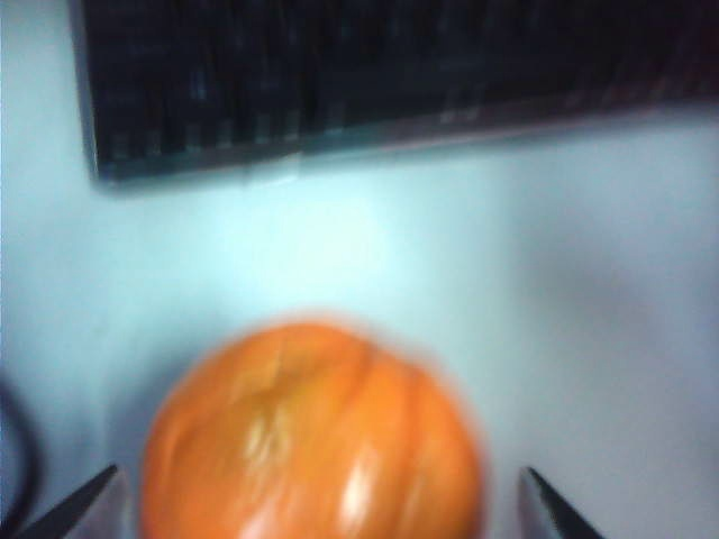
The depth of point [673, 506] is 16.5 cm.
Relative to the camera, point [244, 314] sits at a depth of 17.4 cm.
The distance of point [518, 32] from point [673, 506] is about 17.5 cm.
Going straight from point [622, 431] to point [162, 81] covers 19.4 cm.
Looking through the camera, point [366, 72] is about 18.2 cm away.
The z-distance from the camera to point [518, 32] is 19.5 cm.
Point [162, 81] is at a depth of 17.0 cm.
